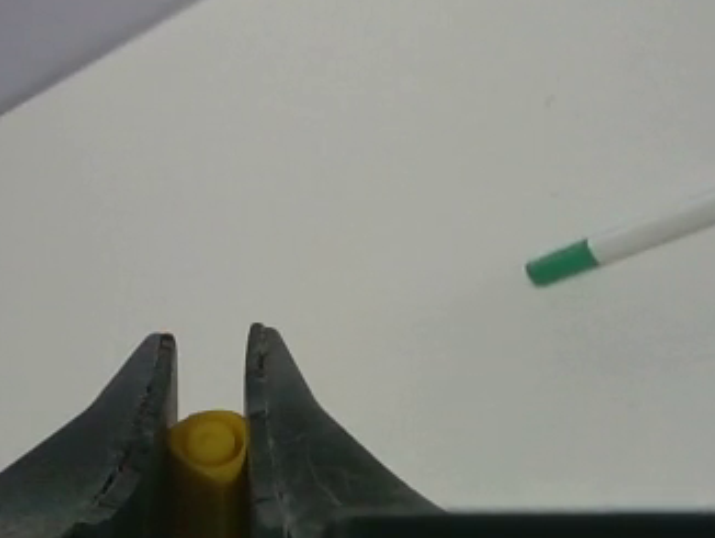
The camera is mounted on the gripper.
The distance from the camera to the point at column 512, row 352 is 15.8 inches.
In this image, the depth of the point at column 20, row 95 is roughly 31.9 inches.
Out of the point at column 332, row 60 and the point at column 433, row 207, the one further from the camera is the point at column 332, row 60.
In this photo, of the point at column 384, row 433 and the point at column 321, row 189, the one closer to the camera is the point at column 384, row 433.
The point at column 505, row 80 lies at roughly 17.9 inches from the camera.
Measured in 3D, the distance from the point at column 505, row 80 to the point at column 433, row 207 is 2.9 inches.
